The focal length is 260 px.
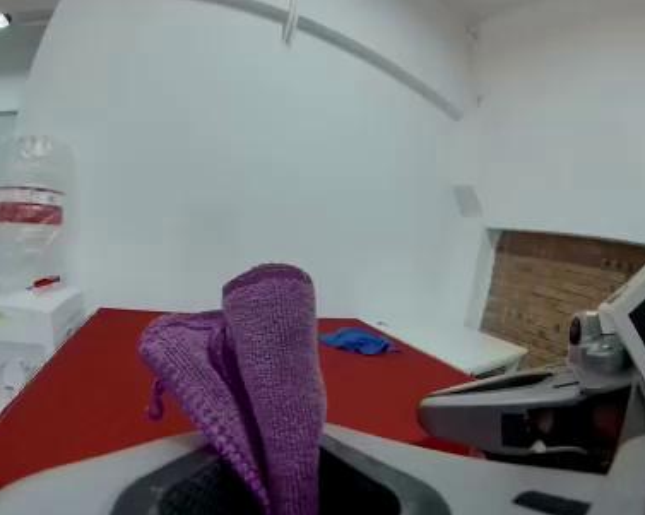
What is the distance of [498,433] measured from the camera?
0.10 metres

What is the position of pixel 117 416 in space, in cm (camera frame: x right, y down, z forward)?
(-34.2, 26.4, 29.7)

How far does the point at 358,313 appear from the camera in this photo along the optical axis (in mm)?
1368

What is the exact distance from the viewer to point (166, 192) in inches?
33.66

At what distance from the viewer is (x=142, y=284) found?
32.49 inches

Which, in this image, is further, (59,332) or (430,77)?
(430,77)

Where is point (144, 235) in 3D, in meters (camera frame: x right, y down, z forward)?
(-0.650, -0.102, 0.821)

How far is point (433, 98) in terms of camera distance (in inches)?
61.17

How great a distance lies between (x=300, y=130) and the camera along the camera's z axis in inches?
43.88

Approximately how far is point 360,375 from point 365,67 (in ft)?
4.84

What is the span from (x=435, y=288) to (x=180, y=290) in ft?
4.97

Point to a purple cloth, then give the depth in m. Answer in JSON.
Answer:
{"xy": [269, 375], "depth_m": 0.070}

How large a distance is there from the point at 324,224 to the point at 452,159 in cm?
110.1

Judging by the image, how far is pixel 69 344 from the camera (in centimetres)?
44.9

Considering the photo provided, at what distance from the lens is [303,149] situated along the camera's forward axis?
3.701 ft

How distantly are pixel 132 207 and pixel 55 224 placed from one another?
301 millimetres

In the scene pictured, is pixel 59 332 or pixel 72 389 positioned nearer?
pixel 72 389

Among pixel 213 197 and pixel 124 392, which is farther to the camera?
pixel 213 197
